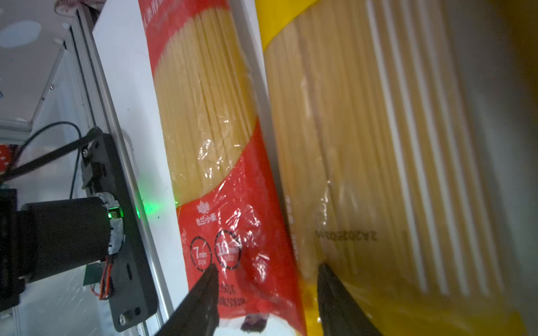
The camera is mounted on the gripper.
<question>remaining fingertip advance to the red-ended pack at pixel column 232, row 229 in centimetres? Tell me briefly.</question>
<answer>Still 1.7 cm.</answer>
<question>Does the extended centerline of the gripper come within 0.9 cm of the red-ended pack at pixel column 232, row 229? Reply YES or NO.</question>
<answer>NO</answer>
